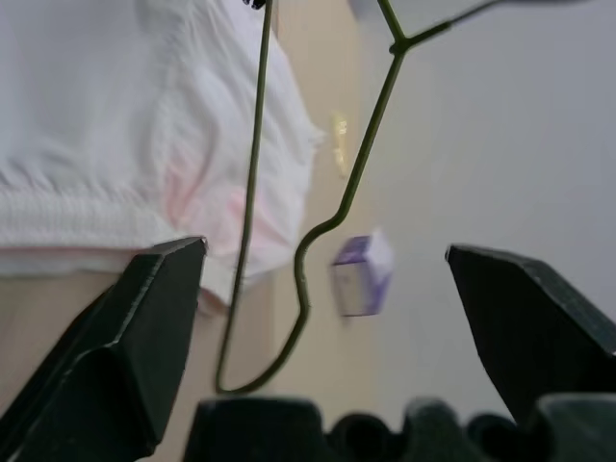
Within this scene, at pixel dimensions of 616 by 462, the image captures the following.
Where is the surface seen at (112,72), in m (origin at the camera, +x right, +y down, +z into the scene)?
(-0.120, -0.098, 0.237)

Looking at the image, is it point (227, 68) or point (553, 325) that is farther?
point (227, 68)

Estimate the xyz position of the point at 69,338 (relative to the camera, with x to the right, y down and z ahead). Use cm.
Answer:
(-3.6, 1.7, 5.8)

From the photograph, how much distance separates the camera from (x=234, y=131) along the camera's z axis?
353mm

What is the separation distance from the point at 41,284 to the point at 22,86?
0.100 m

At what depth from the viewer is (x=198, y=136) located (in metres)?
0.308

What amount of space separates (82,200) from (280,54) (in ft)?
1.058

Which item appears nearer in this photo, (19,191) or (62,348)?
(62,348)

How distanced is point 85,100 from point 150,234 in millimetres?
85

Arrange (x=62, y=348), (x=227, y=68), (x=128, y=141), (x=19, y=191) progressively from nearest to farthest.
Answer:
1. (x=62, y=348)
2. (x=19, y=191)
3. (x=128, y=141)
4. (x=227, y=68)

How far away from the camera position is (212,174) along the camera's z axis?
320mm

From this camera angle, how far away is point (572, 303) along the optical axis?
6.4cm

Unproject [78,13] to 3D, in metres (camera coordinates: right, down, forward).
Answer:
(-0.132, -0.126, 0.222)

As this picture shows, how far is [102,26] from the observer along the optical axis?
0.772 ft

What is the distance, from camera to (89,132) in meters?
0.215

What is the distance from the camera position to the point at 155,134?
0.862 ft

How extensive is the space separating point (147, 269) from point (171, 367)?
0.021 m

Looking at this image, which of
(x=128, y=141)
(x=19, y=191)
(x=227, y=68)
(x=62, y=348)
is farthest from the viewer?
(x=227, y=68)

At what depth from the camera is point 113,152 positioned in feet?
0.745

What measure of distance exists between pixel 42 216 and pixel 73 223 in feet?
0.050

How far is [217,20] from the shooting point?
33.5 cm

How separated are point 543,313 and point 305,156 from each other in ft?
1.407
